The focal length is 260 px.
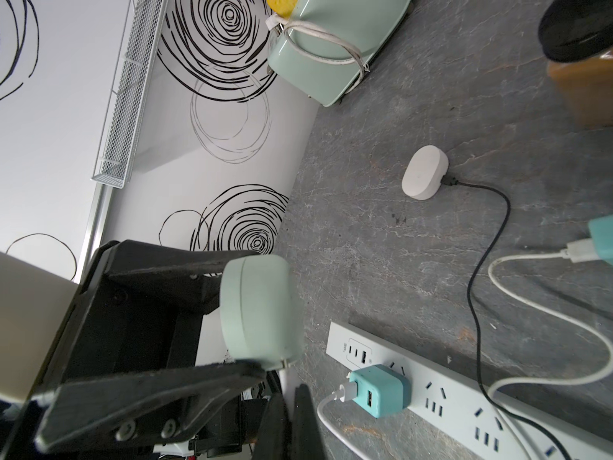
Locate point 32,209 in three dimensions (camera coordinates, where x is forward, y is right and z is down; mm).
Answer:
(516, -560, -38)

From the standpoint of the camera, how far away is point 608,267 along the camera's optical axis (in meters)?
0.196

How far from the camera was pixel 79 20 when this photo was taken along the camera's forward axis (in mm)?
480

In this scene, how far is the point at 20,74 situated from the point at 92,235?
300 millimetres

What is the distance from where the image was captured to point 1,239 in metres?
0.505

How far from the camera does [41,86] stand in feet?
1.575

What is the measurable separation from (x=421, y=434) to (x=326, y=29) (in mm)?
549

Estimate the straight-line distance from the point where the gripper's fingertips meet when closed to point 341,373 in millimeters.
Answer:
310

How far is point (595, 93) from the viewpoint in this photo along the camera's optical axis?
0.176 m

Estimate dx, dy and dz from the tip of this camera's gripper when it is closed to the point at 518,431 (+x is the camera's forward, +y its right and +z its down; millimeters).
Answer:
(93, 154, 86)

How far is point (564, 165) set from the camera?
24.0cm

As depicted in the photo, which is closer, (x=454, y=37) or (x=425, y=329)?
(x=425, y=329)

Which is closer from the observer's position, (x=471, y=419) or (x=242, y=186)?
(x=471, y=419)

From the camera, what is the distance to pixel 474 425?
207 millimetres

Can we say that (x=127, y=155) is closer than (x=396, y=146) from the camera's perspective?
No

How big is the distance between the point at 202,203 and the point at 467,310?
615 mm

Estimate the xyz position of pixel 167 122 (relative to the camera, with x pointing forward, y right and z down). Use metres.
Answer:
(0.596, -0.325, -0.234)

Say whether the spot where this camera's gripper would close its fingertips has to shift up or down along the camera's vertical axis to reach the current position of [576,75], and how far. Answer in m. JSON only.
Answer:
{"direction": "up", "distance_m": 0.145}

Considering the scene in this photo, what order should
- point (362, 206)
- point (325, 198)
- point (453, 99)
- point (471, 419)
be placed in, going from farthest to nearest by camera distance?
1. point (325, 198)
2. point (362, 206)
3. point (453, 99)
4. point (471, 419)

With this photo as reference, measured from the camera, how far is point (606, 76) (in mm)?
162

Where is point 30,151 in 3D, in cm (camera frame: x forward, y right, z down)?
(49.4, -54.1, -14.3)

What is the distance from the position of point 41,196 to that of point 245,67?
0.513 metres

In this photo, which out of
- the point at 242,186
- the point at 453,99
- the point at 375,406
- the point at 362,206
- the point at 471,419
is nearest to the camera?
the point at 471,419

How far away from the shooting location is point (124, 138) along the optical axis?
543mm

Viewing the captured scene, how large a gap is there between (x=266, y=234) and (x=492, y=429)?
64.6cm

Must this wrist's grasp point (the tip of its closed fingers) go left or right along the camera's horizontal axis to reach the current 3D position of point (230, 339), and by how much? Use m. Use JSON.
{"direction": "left", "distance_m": 0.029}

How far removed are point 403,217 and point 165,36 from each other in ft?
1.994
